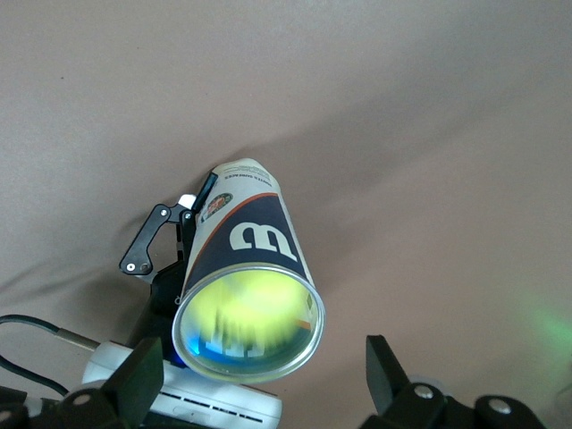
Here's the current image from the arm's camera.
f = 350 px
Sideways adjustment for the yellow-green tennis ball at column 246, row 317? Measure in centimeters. 1.0 cm to the left
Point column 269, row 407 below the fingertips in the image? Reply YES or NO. YES
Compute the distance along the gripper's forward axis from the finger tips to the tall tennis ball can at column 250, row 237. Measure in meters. 0.025 m
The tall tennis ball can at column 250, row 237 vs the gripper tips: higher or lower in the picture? higher
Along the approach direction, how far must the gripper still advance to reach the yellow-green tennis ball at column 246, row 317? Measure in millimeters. 14 mm
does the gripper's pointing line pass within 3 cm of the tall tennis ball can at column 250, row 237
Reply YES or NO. NO
